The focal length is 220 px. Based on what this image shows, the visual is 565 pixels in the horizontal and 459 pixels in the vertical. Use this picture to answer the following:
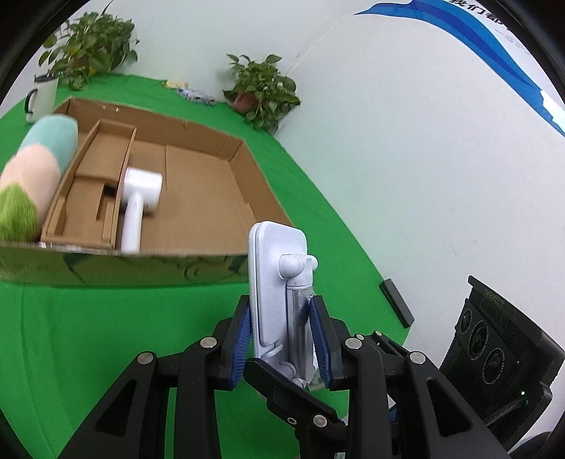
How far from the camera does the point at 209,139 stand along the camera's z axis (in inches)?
16.89

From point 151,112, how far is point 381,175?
2.282 feet

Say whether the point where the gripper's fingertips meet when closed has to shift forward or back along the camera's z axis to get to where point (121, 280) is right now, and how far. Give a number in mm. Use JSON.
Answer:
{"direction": "forward", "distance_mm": 42}

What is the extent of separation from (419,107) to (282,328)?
2.716 ft

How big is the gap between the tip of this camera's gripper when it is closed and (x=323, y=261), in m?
0.37

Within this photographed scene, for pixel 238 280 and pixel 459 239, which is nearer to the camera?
pixel 238 280

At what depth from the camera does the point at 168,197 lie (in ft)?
1.00

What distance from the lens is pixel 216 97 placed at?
963mm

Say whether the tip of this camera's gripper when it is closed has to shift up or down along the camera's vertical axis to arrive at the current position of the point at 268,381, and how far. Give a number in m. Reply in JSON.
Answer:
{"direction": "down", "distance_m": 0.031}

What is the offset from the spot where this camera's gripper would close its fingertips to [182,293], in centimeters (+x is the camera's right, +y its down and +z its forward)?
(-11.7, 2.5, 10.0)

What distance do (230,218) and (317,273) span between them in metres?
0.21

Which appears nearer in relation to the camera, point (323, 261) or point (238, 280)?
point (238, 280)

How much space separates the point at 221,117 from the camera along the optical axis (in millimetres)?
762

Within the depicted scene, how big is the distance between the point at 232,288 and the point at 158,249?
112 millimetres

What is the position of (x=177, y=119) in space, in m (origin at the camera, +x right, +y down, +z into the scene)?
(-0.218, -0.257, 0.355)

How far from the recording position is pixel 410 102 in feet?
1.82

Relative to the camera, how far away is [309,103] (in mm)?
866

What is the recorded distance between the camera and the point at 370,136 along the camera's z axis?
2.232 feet

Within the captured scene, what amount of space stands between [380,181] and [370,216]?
0.417 ft

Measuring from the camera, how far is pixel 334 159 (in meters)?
0.79

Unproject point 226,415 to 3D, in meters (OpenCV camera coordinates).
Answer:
(-0.057, 0.175, 0.164)

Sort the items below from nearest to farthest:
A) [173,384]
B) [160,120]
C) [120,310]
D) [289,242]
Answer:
[173,384] < [289,242] < [120,310] < [160,120]

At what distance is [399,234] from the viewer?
0.63 meters

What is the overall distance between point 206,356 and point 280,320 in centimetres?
4.8

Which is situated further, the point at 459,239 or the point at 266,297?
the point at 459,239

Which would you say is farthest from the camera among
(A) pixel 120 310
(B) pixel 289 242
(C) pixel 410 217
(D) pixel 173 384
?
(C) pixel 410 217

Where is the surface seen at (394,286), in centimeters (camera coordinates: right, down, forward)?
(36.0, 14.0, 62.1)
